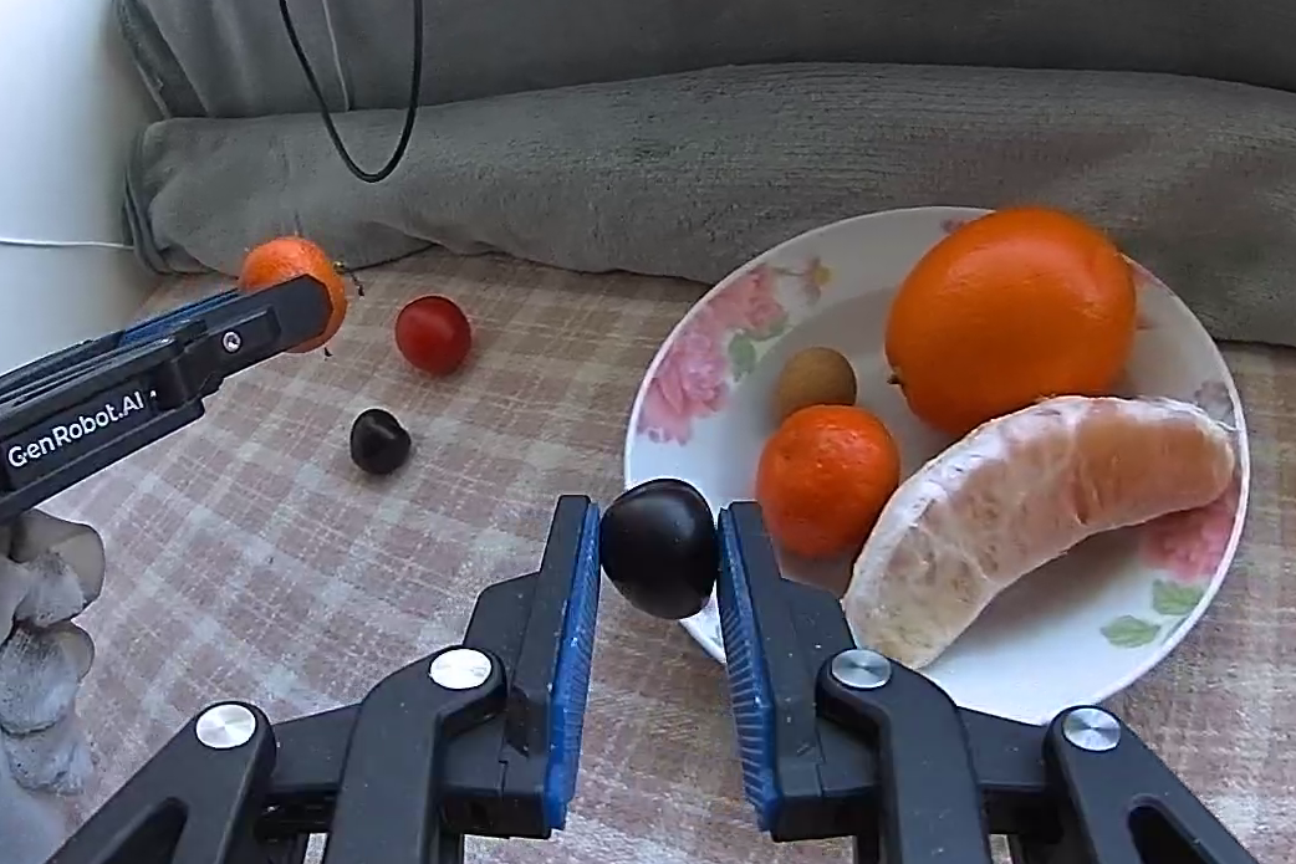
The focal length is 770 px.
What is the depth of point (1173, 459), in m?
0.15
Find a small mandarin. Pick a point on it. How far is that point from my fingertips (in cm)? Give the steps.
Where the fingertips would meet: at (654, 539), depth ~ 12.9 cm
Small mandarin: at (825, 477), depth ~ 18.5 cm
Forward = object depth - fingertip depth = 18.5 - 12.9 = 5.6 cm
Right of the fingertips ~ 4.3 cm
Down from the fingertips ~ 0.1 cm
Straight-line distance = sqrt(forward**2 + right**2 + down**2) = sqrt(5.6**2 + 4.3**2 + 0.1**2) = 7.1 cm
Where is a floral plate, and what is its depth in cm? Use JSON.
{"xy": [682, 366], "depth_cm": 23.9}
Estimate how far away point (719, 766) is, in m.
0.17
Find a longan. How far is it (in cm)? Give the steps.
Location: (815, 381)
Edges: (774, 390), (853, 370)
Apparent span = sqrt((853 - 774)**2 + (390 - 370)**2) = 81 px
Actual span ~ 2.5 cm
Depth = focal length * actual span / apparent span = 770 * 2.5 / 81 = 23.8 cm
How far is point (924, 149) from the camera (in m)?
0.25
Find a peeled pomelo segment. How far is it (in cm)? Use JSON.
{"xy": [1042, 502], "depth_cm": 15.6}
